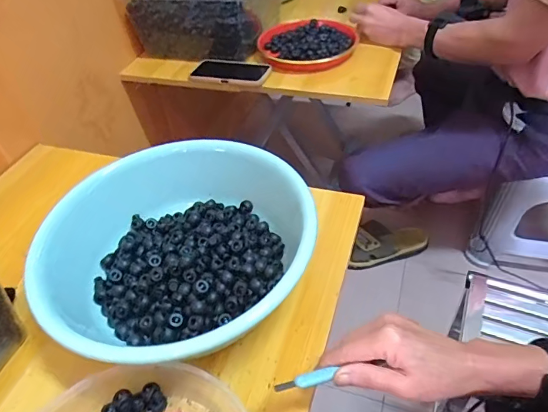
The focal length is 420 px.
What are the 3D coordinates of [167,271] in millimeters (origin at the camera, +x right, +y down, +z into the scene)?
(-120, 74, 472)

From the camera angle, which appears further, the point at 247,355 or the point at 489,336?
the point at 489,336

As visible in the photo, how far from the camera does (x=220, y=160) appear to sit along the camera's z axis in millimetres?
544

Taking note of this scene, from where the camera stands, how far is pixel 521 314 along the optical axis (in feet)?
2.120

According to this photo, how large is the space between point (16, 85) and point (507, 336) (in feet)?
2.925

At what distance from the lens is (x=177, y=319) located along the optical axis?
440mm

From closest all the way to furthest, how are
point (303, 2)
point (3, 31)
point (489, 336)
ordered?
point (489, 336) < point (3, 31) < point (303, 2)

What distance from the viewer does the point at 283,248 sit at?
19.91 inches

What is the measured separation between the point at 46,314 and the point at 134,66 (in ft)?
2.208

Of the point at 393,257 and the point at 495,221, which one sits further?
the point at 393,257

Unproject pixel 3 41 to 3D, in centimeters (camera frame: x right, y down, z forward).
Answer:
(-44.7, -27.2, 68.9)

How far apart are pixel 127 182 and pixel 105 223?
5.9 cm

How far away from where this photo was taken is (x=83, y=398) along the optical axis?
0.403m

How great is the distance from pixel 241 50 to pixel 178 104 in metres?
0.344

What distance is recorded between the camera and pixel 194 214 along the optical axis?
1.762 ft

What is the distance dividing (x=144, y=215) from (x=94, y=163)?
0.220m

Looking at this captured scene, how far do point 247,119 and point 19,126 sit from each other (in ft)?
1.894

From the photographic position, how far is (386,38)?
87.1 centimetres

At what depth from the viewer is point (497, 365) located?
33.1cm

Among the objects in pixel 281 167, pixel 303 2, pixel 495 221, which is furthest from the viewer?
pixel 303 2

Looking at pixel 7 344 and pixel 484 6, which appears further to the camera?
pixel 484 6

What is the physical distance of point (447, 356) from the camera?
338 mm

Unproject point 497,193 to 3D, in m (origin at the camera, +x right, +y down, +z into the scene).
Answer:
(0.491, -0.028, 0.915)
